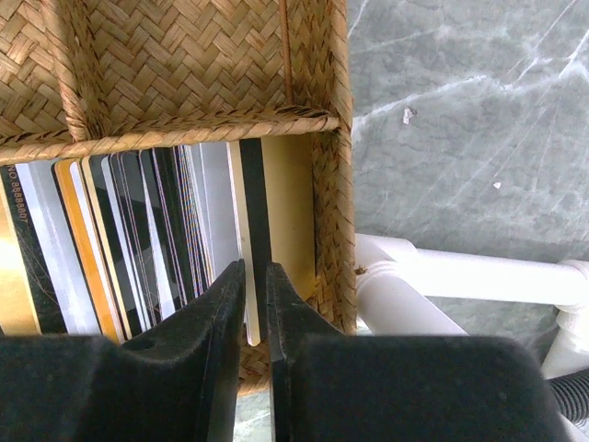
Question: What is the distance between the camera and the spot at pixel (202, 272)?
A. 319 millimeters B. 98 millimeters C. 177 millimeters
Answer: C.

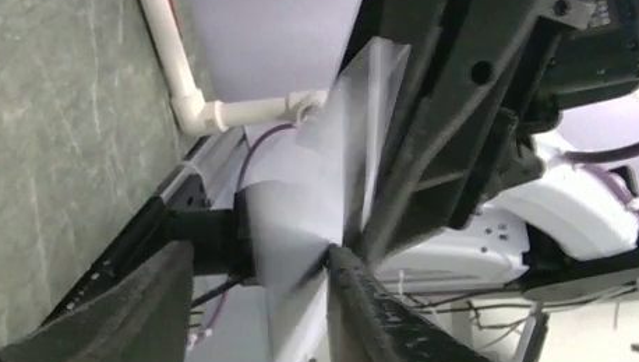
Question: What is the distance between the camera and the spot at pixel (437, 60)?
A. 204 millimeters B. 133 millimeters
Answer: A.

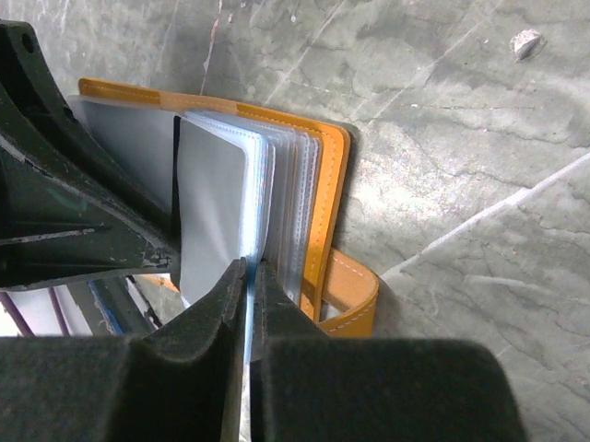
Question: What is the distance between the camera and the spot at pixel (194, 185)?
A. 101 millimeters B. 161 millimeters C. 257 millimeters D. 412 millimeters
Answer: B.

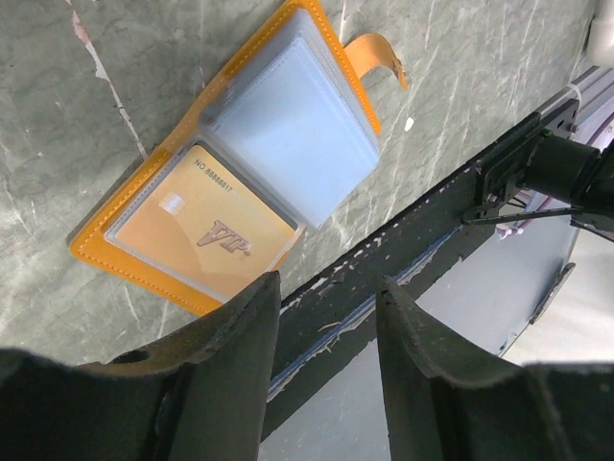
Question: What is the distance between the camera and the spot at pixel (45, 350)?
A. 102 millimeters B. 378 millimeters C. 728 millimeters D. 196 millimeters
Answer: D.

